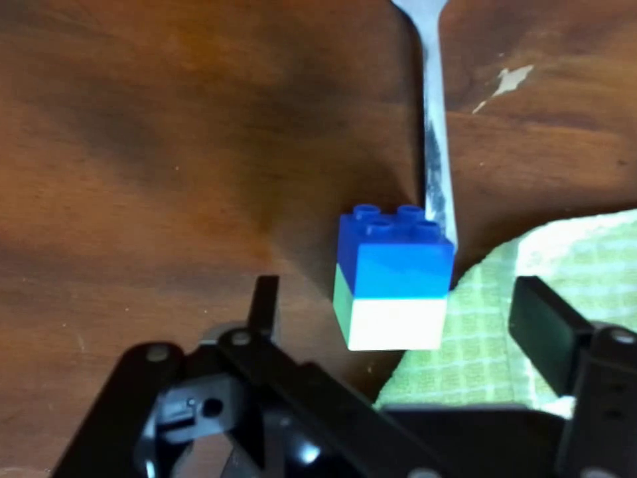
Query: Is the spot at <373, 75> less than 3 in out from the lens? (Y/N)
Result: N
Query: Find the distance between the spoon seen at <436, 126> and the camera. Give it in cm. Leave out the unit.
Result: 17.0
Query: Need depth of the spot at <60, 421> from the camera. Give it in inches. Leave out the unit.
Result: 7.6
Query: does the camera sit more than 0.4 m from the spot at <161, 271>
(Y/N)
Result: N
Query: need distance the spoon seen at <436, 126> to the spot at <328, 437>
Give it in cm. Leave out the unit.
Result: 12.1
